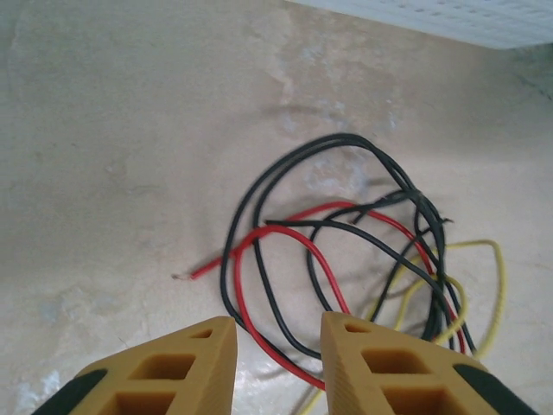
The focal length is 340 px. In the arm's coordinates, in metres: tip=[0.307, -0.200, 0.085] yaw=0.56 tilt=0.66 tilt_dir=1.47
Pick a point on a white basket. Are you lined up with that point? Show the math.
White basket: pixel (492, 23)
Spot straight below the gripper: (212, 285)
Offset right in the image ≈ 0.155 m
Offset up in the image ≈ 0.146 m
Image right, in the arm's axes = (cos(yaw), sin(yaw)) = (cos(0.56), sin(0.56)) = (0.847, 0.531)
Image up, in the arm's axes = (-sin(yaw), cos(yaw)) = (-0.531, 0.847)
Move = offset right × image right + offset up × image up = 0.155 × (0.847, 0.531) + 0.146 × (-0.531, 0.847) = (0.054, 0.206) m
Goal = tip + move = (0.307, -0.200) + (0.054, 0.206) = (0.361, 0.006) m
Distance to move = √(0.054² + 0.206²) = 0.213 m
Lined up (within 0.02 m)? 0.213 ≥ 0.02, so no
